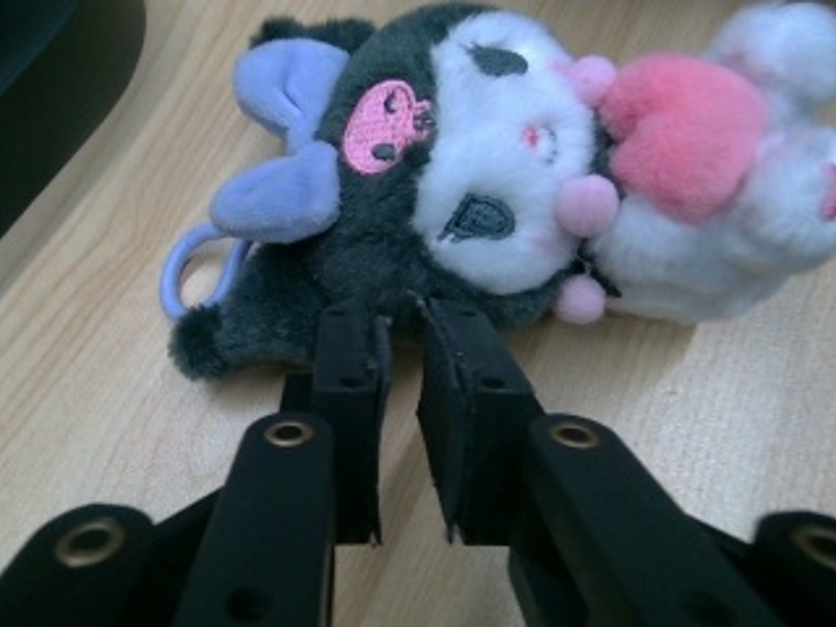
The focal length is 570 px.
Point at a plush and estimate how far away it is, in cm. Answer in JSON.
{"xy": [523, 181], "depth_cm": 10.2}
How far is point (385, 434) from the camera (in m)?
0.13
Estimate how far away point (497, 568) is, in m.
0.12
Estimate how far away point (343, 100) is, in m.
0.11
